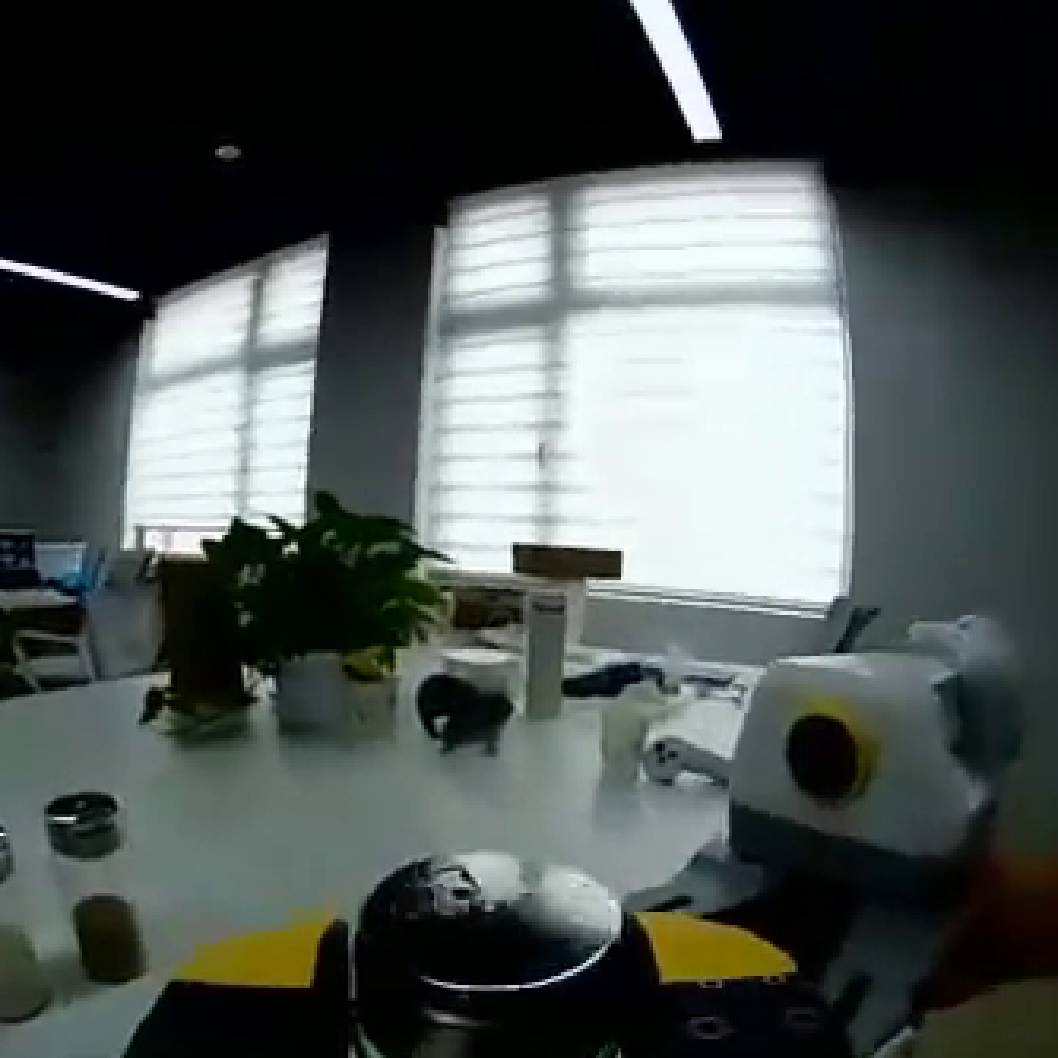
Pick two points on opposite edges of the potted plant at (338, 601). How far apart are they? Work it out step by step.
Physical span ≈ 31.4 cm
Edge pixels: (310, 521), (379, 715)
Apparent span = √((379 - 310)² + (715 - 521)²) = 206 px
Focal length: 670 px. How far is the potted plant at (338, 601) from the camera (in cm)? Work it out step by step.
Depth = focal length × physical span / apparent span = 670 × 31.4 / 206 = 102.1 cm
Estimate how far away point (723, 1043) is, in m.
0.067
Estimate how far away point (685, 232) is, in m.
2.192
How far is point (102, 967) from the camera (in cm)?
34.5
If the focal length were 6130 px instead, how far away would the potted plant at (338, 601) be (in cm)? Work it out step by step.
Depth = focal length × physical span / apparent span = 6130 × 31.4 / 206 = 934.4 cm
